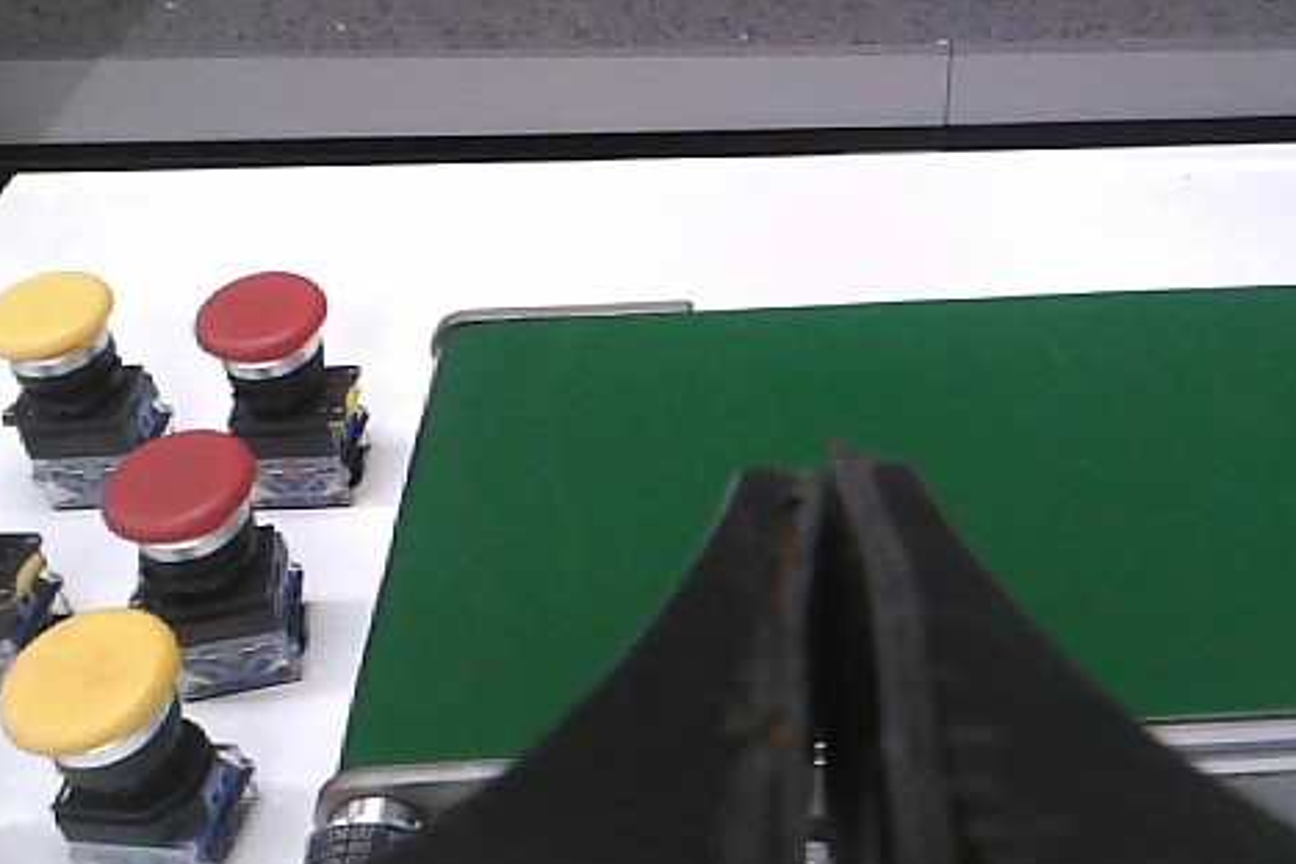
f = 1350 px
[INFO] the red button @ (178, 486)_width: 4 cm
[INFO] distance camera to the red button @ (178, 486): 36 cm
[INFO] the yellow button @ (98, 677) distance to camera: 31 cm
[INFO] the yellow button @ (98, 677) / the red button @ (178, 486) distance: 6 cm
